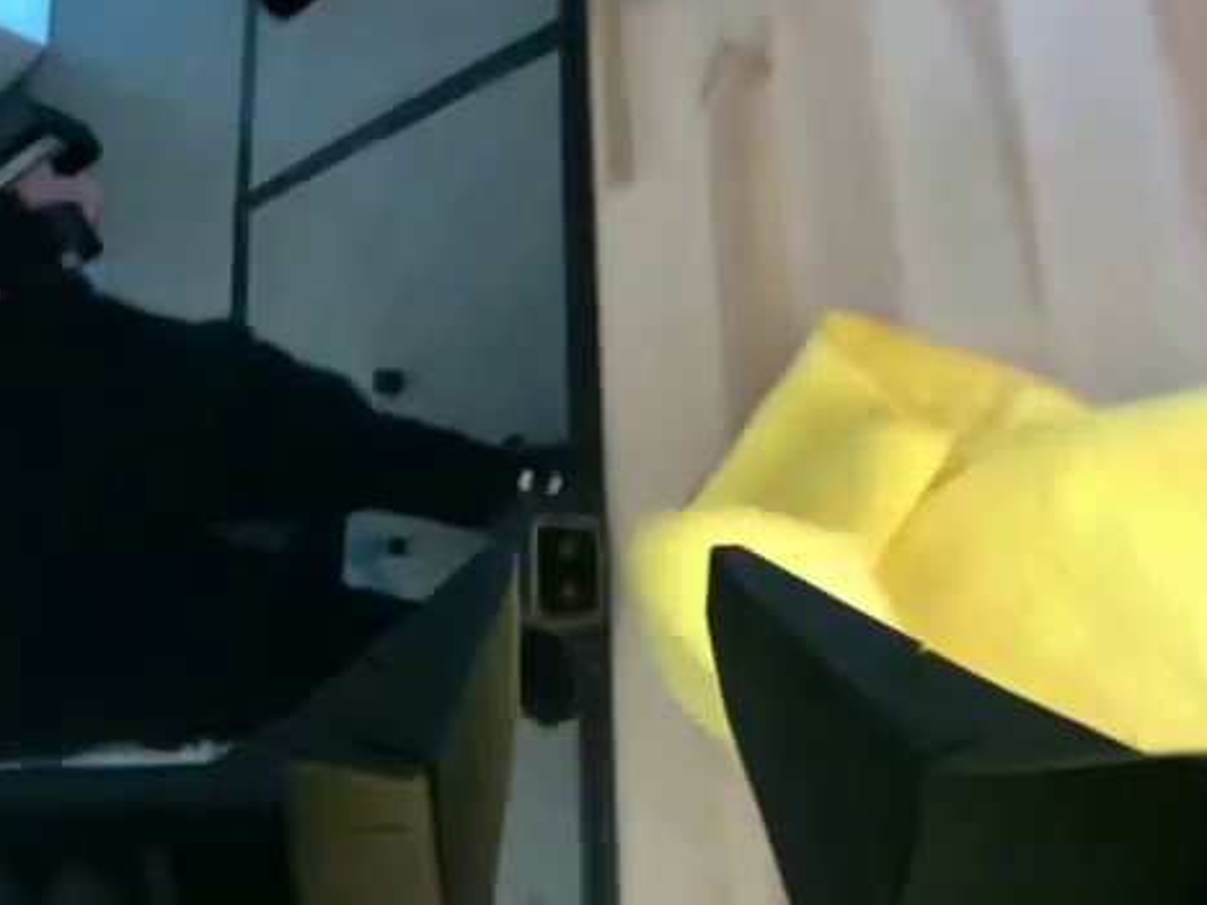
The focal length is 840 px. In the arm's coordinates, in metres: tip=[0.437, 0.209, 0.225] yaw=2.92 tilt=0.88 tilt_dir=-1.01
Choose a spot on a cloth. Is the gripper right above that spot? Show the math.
Cloth: at (1123, 554)
Going straight down, the gripper lands at: (1014, 610)
Gap right in the picture: about 0.030 m
Gap up in the picture: about 0.016 m
Picture right, in the arm's axes = (cos(yaw), sin(yaw)) = (cos(2.92), sin(2.92)) = (-0.976, 0.220)
Picture up, in the arm's axes = (-sin(yaw), cos(yaw)) = (-0.220, -0.976)
Move = gap right * picture right + gap up * picture up = 0.030 * (-0.976, 0.220) + 0.016 * (-0.220, -0.976) = (-0.033, -0.009) m
Target = tip + move = (0.437, 0.209) + (-0.033, -0.009) = (0.404, 0.200) m
Length of the move = sqrt((-0.033)^2 + (-0.009)^2) = 0.034 m
Lined up (within 0.02 m)? 0.034 >= 0.02, so no
